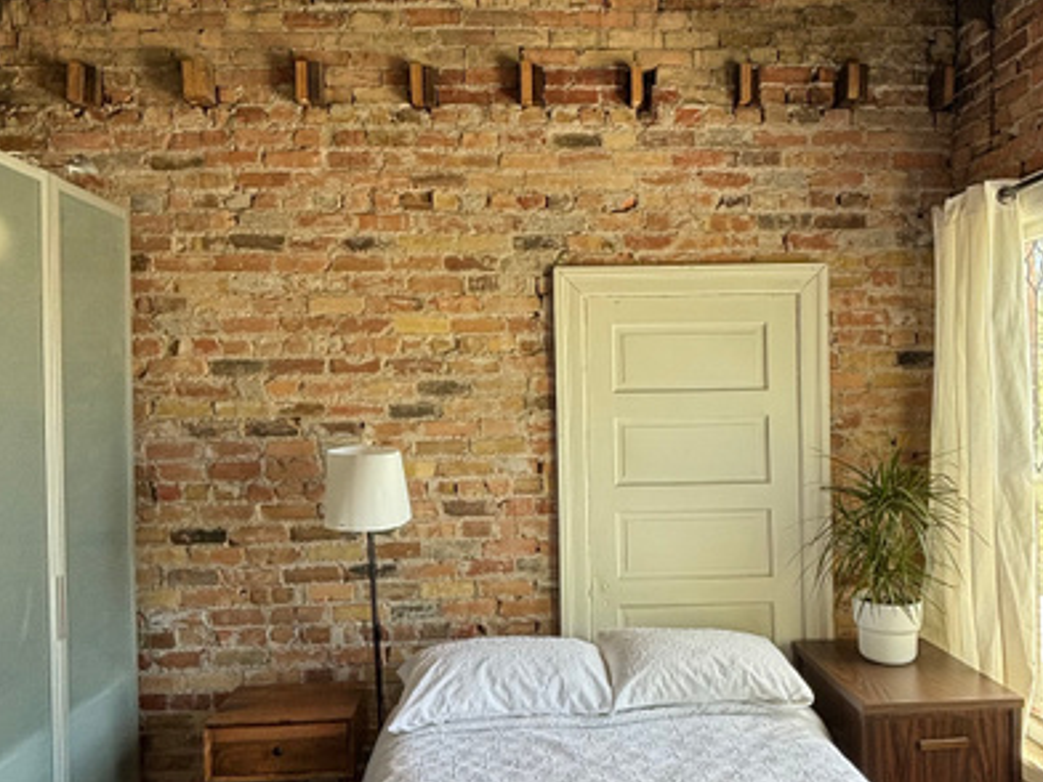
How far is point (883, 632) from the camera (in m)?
2.859
